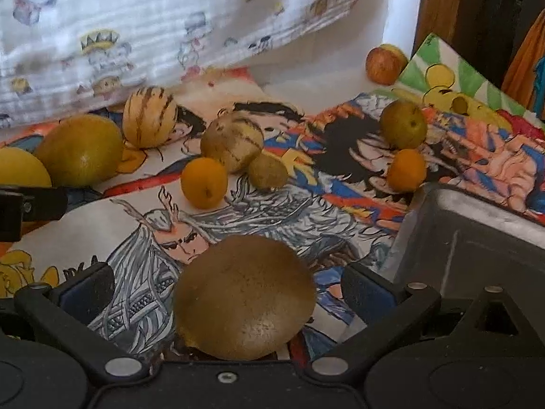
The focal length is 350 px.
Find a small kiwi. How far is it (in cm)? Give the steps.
Position in the image: (267, 169)
Endpoints: (253, 160), (280, 187)
Size in the image = sqrt((280 - 253)^2 + (187 - 160)^2) = 38 px
Actual size: about 2.8 cm
Depth = focal length * actual size / size in the image = 350 * 2.8 / 38 = 25.8 cm
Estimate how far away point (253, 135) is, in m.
0.263
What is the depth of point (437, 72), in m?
0.521
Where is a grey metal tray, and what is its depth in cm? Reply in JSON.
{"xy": [483, 256], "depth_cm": 20.4}
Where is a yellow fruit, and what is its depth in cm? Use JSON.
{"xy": [12, 167], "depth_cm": 19.0}
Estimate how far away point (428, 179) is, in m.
0.295
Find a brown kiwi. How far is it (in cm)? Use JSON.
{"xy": [245, 296], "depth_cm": 13.6}
